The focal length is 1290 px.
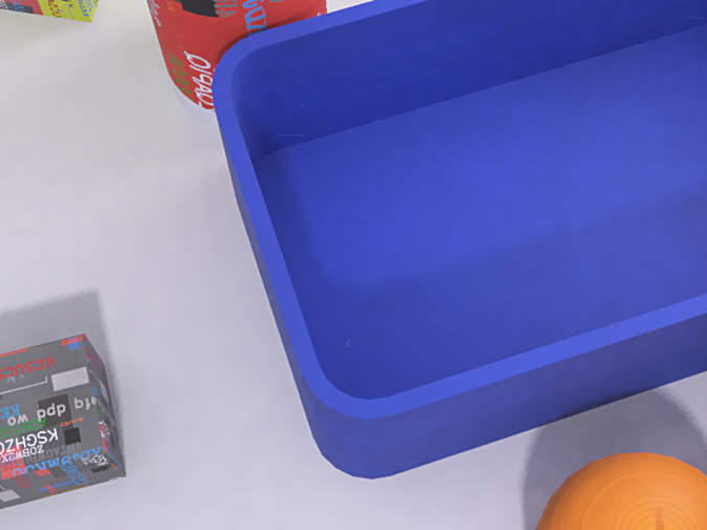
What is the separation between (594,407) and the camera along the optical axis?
0.474m

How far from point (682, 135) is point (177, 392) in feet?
0.737

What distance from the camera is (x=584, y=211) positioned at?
503 mm

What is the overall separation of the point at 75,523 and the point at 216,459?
5.4cm

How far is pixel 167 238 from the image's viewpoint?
50.6 centimetres

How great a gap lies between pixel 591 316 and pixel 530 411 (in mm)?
58

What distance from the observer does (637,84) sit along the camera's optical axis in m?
0.525

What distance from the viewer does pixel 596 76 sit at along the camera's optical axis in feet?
1.729

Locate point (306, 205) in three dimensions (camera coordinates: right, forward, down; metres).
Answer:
(-0.018, 0.507, -0.023)

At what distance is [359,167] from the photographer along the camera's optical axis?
0.513 m

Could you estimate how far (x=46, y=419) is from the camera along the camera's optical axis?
0.441 m

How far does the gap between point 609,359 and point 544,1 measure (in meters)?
0.143

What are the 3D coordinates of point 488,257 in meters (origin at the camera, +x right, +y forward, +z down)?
(0.052, 0.496, -0.003)

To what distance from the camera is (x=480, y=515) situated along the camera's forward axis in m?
0.461

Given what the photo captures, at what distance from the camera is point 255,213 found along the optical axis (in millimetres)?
422

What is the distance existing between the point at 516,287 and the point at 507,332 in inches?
0.74

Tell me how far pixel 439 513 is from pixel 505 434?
0.122 feet

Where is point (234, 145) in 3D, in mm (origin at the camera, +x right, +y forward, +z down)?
(-40, 432, -40)
